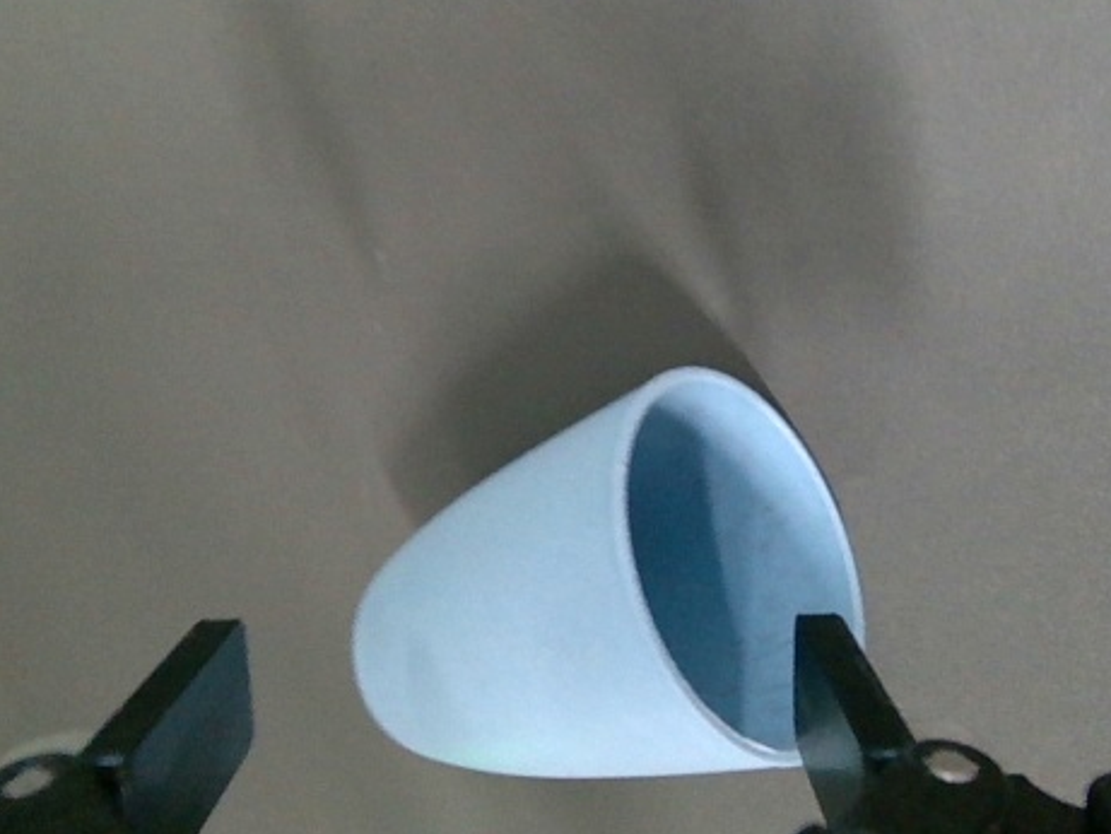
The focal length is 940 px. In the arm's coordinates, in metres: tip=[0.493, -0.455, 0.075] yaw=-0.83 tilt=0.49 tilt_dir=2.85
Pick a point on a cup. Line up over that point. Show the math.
Cup: pixel (589, 620)
Where the gripper would land: (542, 652)
Error right in the picture ≈ 0.010 m
Error up in the picture ≈ 0.011 m
Picture right, in the arm's axes = (cos(yaw), sin(yaw)) = (cos(-0.83), sin(-0.83)) = (0.675, -0.738)
Picture up, in the arm's axes = (-sin(yaw), cos(yaw)) = (0.738, 0.675)
Move = error right × picture right + error up × picture up = 0.010 × (0.675, -0.738) + 0.011 × (0.738, 0.675) = (0.015, 0.000) m
New position = tip + move = (0.493, -0.455) + (0.015, 0.000) = (0.508, -0.455) m
Length of the move = √(0.015² + 0.000²) = 0.015 m
Lined up to begin with (within 0.02 m)? 0.015 < 0.02, so yes
